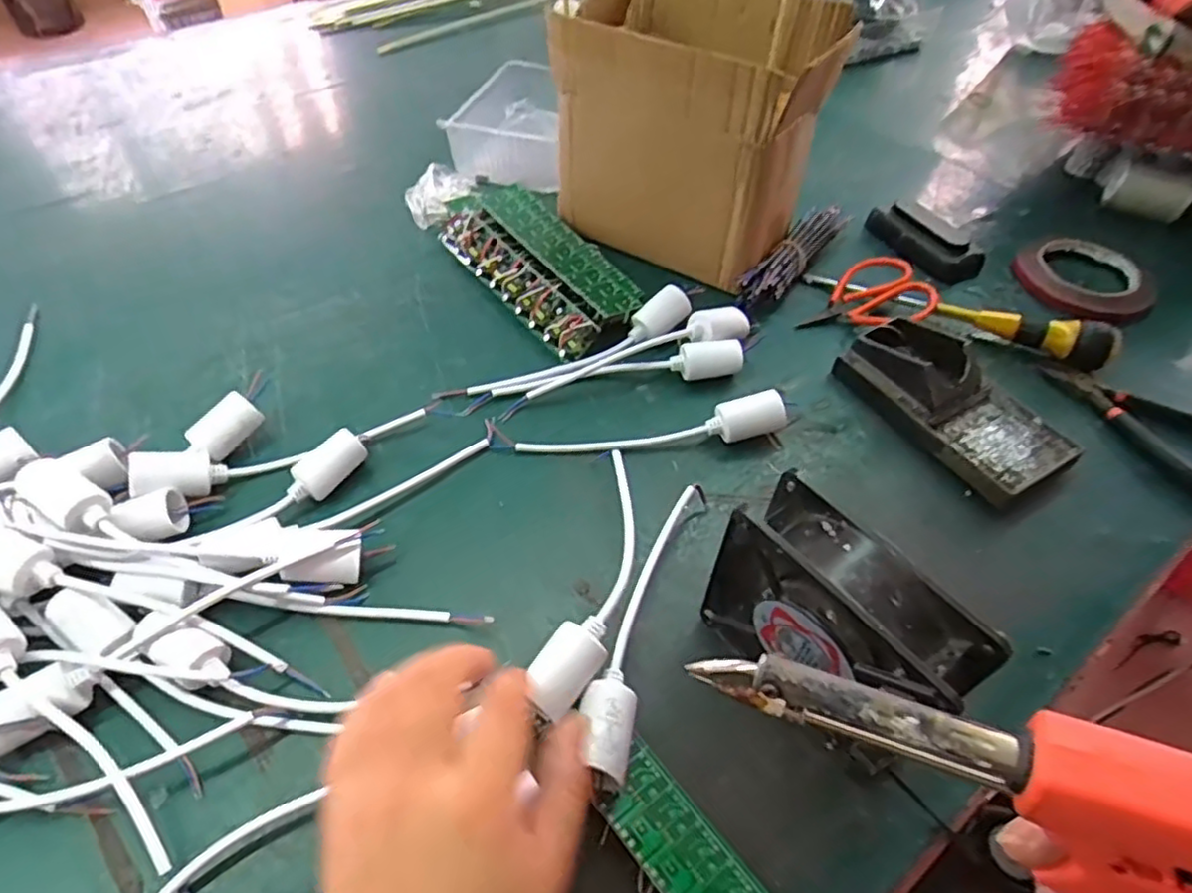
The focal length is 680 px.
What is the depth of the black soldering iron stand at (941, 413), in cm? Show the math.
Edges: (866, 331), (1041, 482)
Real size: about 16.5 cm
Size in the image = sqrt((1041 - 866)^2 + (482 - 331)^2) = 231 px
Depth = focal length * real size / size in the image = 680 * 16.5 / 231 = 48.6 cm
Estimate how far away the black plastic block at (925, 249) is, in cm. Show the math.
Edges: (873, 208), (977, 276)
Real size: about 11.3 cm
Size in the image = sqrt((977 - 873)^2 + (276 - 208)^2) = 124 px
Depth = focal length * real size / size in the image = 680 * 11.3 / 124 = 62.0 cm
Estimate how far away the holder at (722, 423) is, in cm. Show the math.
Edges: (518, 453), (785, 405)
Real size: about 18.9 cm
Size in the image = sqrt((785 - 518)^2 + (453 - 405)^2) = 271 px
Depth = focal length * real size / size in the image = 680 * 18.9 / 271 = 47.4 cm
